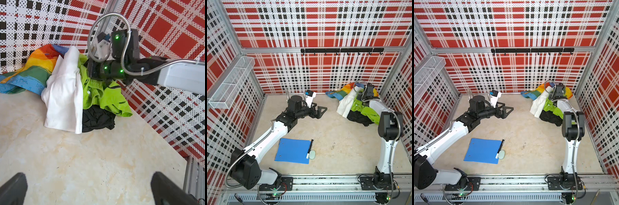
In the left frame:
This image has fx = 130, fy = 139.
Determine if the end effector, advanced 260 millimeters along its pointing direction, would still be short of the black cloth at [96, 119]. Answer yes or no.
yes
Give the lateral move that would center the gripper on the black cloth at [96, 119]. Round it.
right by 0.04 meters
